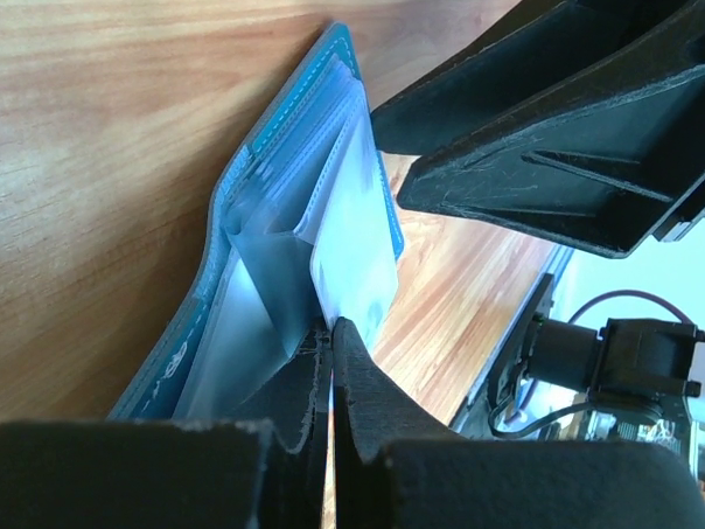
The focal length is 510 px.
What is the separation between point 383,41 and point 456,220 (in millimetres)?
129

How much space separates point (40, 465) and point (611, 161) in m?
0.160

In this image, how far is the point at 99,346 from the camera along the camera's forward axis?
0.349 ft

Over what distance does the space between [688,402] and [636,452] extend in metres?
0.453

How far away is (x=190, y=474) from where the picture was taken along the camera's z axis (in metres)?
0.030

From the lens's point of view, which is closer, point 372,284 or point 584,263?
point 372,284

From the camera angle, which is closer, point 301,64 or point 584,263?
point 301,64

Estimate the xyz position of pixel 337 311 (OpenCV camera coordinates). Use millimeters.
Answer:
(-4, 13, 139)

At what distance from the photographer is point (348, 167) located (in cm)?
13.9

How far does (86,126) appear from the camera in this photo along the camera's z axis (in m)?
0.095

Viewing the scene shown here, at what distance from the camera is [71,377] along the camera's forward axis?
0.335 feet

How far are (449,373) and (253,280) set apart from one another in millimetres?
244

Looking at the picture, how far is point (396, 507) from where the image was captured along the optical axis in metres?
0.031

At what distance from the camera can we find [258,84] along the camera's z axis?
132 millimetres

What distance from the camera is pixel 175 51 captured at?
0.354ft

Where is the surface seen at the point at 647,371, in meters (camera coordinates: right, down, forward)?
(0.243, 0.089, 0.421)

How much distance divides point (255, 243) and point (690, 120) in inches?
4.88

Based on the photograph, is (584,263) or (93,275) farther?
(584,263)

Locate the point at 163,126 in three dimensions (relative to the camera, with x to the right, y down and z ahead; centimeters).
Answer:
(-4.2, -3.0, 10.9)

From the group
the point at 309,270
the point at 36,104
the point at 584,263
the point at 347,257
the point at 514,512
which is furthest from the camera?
the point at 584,263

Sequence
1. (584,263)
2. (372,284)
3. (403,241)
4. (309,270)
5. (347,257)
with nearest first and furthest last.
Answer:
(309,270), (347,257), (372,284), (403,241), (584,263)

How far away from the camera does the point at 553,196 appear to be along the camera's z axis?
15.8 cm

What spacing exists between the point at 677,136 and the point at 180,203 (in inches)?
5.41
